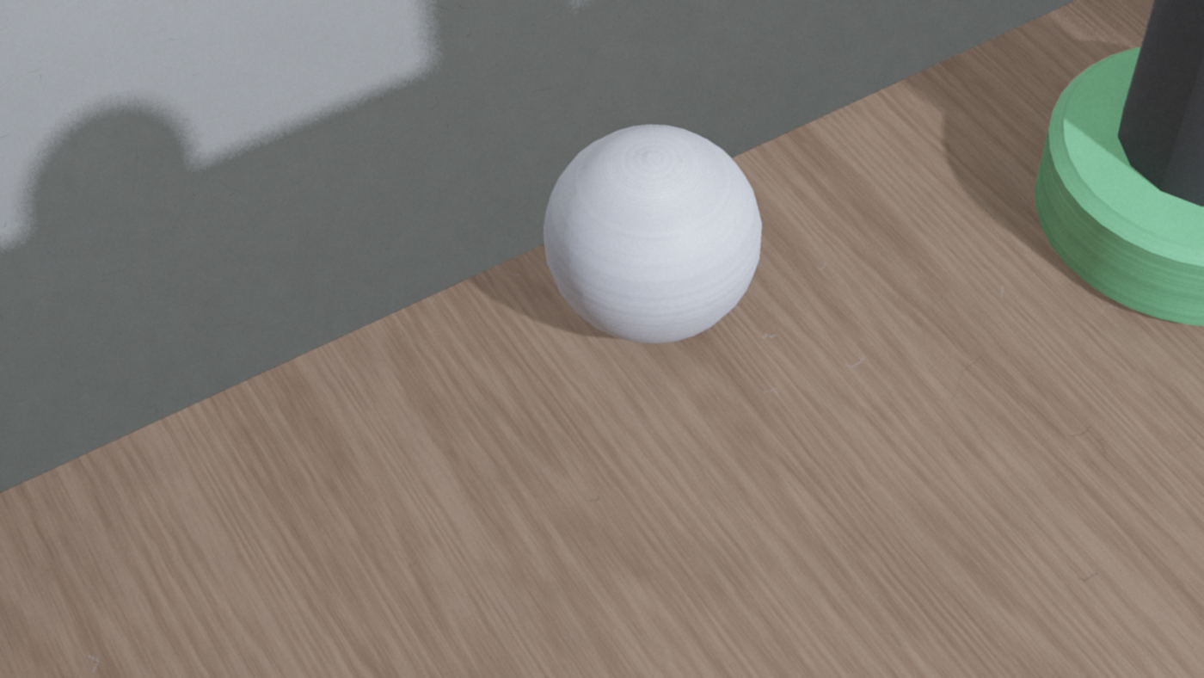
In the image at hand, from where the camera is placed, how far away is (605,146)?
0.542 metres

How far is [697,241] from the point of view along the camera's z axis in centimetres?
52.8

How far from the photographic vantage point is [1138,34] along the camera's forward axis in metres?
0.661

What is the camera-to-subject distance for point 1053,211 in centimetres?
58.5

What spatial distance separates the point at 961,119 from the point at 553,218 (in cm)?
17.1

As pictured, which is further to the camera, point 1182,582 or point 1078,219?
point 1078,219

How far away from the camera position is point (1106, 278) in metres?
0.574

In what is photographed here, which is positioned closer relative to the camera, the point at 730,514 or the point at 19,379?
the point at 730,514

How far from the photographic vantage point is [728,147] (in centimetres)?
120.3

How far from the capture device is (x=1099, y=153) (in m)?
0.575

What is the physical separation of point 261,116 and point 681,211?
48.7 centimetres

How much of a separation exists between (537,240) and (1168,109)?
652mm

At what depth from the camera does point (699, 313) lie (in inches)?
21.29

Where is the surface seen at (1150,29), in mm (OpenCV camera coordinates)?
(163, -92, 543)

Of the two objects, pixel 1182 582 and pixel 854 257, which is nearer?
pixel 1182 582

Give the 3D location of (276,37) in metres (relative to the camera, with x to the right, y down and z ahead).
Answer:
(-0.166, -0.154, 0.930)

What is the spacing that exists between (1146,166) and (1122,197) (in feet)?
0.041

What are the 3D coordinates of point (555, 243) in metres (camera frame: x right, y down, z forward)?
(-0.014, -0.028, 0.543)

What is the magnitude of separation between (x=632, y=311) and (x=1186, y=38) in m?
0.178

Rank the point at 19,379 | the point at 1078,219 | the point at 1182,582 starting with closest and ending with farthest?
the point at 1182,582 → the point at 1078,219 → the point at 19,379

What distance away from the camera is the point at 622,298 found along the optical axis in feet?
1.752

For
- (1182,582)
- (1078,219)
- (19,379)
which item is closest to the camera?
(1182,582)

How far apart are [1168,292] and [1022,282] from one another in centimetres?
4.7
